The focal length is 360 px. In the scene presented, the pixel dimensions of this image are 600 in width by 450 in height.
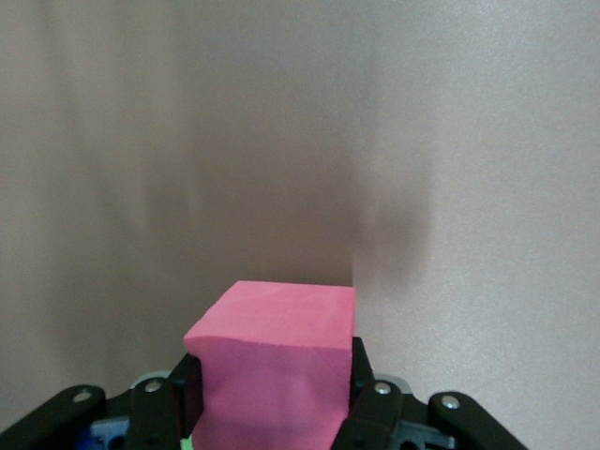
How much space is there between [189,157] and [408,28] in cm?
12.3

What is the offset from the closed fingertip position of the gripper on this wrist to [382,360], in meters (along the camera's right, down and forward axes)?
(0.051, 0.005, 0.022)

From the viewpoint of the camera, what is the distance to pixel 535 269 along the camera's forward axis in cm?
16.3

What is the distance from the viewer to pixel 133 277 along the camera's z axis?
0.697ft

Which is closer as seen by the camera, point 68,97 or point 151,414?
point 151,414

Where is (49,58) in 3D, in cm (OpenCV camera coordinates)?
(-14.2, -9.6, 20.2)

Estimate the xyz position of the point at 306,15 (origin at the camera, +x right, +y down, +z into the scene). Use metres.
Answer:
(0.001, -0.100, 0.168)

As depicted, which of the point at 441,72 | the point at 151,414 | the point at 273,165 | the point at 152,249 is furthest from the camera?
the point at 152,249

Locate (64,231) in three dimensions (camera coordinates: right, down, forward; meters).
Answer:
(-0.145, 0.001, 0.218)

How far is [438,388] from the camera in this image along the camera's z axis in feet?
0.596

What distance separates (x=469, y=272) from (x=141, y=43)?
0.202m

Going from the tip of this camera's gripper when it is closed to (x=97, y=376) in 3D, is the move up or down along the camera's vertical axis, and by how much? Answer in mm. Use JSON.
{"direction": "down", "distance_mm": 32}

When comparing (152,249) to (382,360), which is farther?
(152,249)

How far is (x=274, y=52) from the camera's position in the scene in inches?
6.86

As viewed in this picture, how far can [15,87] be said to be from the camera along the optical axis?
210 millimetres

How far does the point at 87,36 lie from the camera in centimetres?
19.5

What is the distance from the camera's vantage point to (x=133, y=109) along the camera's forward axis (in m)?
0.196

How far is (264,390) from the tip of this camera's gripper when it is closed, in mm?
42

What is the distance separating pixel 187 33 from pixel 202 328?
0.146 meters

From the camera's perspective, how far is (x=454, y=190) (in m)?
0.166

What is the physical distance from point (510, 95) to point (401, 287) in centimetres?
9.8

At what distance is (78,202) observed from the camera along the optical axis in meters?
0.213

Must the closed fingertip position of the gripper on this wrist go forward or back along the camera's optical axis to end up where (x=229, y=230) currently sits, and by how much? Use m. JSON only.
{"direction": "forward", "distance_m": 0.030}

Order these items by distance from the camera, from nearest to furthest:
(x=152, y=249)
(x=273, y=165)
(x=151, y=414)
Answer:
(x=151, y=414) → (x=273, y=165) → (x=152, y=249)

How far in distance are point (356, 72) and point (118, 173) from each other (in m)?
0.140

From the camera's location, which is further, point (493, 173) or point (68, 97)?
point (68, 97)
